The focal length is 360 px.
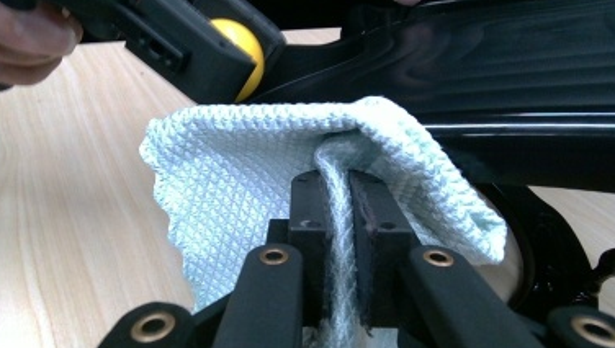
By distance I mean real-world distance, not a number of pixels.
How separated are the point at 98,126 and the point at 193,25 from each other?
8.76 inches

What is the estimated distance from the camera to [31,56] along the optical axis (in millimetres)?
151

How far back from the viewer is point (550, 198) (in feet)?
1.15

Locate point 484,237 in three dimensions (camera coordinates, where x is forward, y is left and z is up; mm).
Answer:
(100, -49, -18)

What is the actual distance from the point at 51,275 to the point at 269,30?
0.576ft

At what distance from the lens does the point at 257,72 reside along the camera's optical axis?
0.14 metres

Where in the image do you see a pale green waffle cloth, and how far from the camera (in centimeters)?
[239,182], 11.3 centimeters

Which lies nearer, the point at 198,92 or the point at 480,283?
the point at 480,283

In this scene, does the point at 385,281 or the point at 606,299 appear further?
the point at 606,299

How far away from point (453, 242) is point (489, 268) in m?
0.19

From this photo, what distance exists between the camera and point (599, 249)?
12.16 inches

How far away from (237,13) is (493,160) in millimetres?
107

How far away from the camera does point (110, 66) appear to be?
353 mm

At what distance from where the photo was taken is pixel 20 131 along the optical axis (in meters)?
0.26

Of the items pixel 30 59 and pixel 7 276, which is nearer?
pixel 30 59

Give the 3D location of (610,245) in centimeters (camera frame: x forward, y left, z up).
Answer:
(31.4, -26.4, -6.3)

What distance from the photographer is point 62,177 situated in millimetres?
240

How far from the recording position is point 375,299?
0.251 ft
